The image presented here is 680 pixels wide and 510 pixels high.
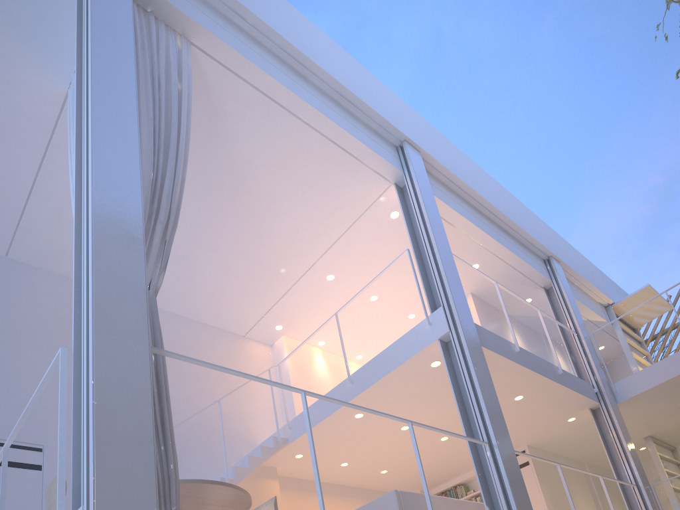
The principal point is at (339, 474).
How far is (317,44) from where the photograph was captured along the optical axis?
2.99 meters

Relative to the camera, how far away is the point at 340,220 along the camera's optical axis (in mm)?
3598

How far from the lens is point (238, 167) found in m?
3.12

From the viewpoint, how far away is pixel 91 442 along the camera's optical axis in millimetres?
1277

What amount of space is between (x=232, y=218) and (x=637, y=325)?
14.8 ft

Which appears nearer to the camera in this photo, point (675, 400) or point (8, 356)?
point (8, 356)

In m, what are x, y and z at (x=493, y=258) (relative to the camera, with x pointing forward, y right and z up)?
(4.19, 1.18, 1.65)

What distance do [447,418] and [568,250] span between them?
234 cm

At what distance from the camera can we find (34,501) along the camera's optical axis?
297 centimetres

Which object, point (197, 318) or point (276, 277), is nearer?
point (276, 277)

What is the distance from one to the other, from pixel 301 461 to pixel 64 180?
2280 mm

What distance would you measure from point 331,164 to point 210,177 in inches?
27.6

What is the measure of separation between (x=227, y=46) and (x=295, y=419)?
2083 mm

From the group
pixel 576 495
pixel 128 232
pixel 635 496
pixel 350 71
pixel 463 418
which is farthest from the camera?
pixel 576 495

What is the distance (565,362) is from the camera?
5402 mm

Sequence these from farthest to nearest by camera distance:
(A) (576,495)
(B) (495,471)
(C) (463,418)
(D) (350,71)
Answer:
(A) (576,495)
(D) (350,71)
(C) (463,418)
(B) (495,471)

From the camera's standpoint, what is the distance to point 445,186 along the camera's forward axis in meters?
3.75

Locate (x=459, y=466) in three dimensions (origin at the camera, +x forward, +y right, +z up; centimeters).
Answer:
(490, 107, 7)

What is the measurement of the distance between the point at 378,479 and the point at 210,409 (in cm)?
163

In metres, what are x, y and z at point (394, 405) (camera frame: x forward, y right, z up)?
(3.60, 0.36, 0.46)

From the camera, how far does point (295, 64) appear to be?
2.87 meters

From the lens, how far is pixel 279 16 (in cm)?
281

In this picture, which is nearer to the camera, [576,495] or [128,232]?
[128,232]
